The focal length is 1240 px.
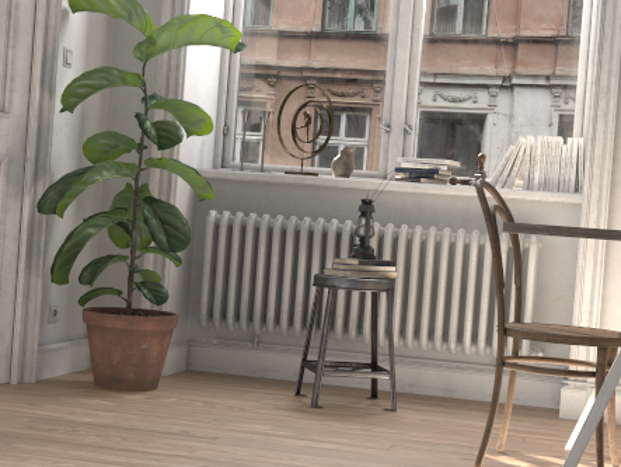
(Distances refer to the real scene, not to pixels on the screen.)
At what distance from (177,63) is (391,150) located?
107 cm

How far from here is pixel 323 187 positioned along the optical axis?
18.7ft

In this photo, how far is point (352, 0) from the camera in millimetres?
5906

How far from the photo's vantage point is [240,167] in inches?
232

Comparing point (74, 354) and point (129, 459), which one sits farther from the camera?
point (74, 354)

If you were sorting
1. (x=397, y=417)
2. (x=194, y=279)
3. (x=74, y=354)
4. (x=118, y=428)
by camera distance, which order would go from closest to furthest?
(x=118, y=428) → (x=397, y=417) → (x=74, y=354) → (x=194, y=279)

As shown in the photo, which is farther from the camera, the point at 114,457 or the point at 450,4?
the point at 450,4

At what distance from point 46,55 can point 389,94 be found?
5.38ft

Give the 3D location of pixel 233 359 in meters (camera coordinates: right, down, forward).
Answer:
(-0.36, 0.59, 5.78)

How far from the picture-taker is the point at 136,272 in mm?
5155

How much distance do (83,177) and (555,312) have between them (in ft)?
6.92

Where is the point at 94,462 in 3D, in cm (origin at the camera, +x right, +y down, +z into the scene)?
(-62, 66, 360)

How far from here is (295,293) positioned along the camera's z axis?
572 centimetres

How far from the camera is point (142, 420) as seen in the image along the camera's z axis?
4.37 m

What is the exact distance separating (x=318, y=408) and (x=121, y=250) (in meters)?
1.31

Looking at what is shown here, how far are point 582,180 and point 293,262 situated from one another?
1.33 metres

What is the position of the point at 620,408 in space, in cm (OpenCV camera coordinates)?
(127, 72, 507)

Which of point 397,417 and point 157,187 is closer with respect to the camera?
point 397,417

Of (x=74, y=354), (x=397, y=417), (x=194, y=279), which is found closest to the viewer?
(x=397, y=417)

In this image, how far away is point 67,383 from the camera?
201 inches

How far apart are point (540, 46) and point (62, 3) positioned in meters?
2.14

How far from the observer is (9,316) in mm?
4968

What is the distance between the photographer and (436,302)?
5.39 metres
